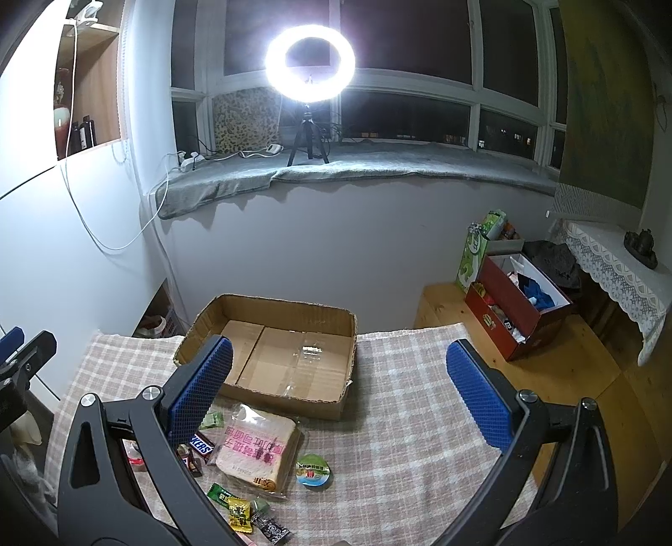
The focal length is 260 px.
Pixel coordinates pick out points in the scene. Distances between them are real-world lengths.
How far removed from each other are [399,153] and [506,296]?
670 millimetres

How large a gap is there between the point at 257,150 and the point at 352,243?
62.3 centimetres

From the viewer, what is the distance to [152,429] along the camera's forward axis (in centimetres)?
4.7

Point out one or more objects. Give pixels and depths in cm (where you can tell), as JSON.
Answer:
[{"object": "round jelly cup", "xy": [313, 471], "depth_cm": 23.0}, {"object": "ring light", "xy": [311, 63]}, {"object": "empty cardboard tray", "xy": [202, 319], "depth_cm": 39.2}, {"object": "wrapped bread slice", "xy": [256, 452], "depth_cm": 23.5}, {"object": "red box", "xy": [517, 307], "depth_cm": 61.1}]

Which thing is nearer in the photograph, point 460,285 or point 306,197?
point 306,197

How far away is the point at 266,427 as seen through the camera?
0.872 feet

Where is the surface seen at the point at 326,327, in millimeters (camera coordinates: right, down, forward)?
(-19, 105, 429)

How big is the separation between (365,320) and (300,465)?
776mm

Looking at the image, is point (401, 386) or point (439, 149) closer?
point (401, 386)

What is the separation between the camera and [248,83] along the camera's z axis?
105.6 centimetres

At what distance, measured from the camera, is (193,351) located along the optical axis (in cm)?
35.6

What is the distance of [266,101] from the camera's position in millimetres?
1091

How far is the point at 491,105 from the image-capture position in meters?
1.210

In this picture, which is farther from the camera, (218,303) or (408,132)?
(408,132)

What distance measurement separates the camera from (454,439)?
0.264 metres

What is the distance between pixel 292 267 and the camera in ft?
2.744

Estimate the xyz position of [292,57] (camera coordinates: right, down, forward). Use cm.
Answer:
(-23.4, -109.9, 102.6)

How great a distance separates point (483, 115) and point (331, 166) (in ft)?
4.269
